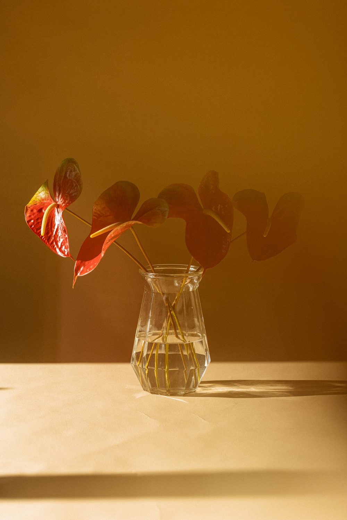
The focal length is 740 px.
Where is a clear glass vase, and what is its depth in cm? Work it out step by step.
Location: (170, 332)
Edge pixels: (169, 394), (171, 265)
Span in pixels = sqrt((171 - 169)**2 + (394 - 265)**2) = 129 px
Actual span ~ 17.5 cm
Distance from the camera = focal length * actual span / span in pixels = 740 * 17.5 / 129 = 100.4 cm
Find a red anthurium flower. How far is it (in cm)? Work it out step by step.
Location: (116, 221)
Edge pixels: (73, 280), (160, 198)
Span in pixels = sqrt((160 - 73)**2 + (280 - 198)**2) = 120 px
Actual span ~ 15.0 cm
Distance from the camera = focal length * actual span / span in pixels = 740 * 15.0 / 120 = 92.5 cm
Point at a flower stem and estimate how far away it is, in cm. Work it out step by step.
Location: (114, 243)
Edge pixels: (65, 207), (146, 270)
Span in pixels = sqrt((146 - 65)**2 + (270 - 207)**2) = 103 px
Actual span ~ 13.9 cm
Distance from the camera = focal length * actual span / span in pixels = 740 * 13.9 / 103 = 99.9 cm
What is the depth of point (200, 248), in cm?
95.3
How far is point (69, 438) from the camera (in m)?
0.884
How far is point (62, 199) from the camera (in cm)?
94.1
